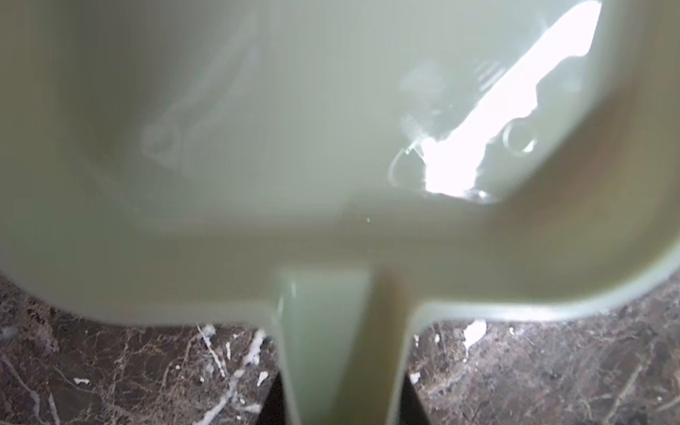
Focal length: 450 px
### Which is farther out, the spot at pixel (396, 348) or the spot at pixel (567, 339)?
spot at pixel (567, 339)

### Which is farther out, the spot at pixel (604, 332) or the spot at pixel (45, 423)?
spot at pixel (45, 423)

### Which is farther out, the spot at pixel (176, 341) or the spot at pixel (657, 345)?
spot at pixel (176, 341)

### Depth of the spot at pixel (572, 417) from the viewer, in cm? Digits only.
21.7

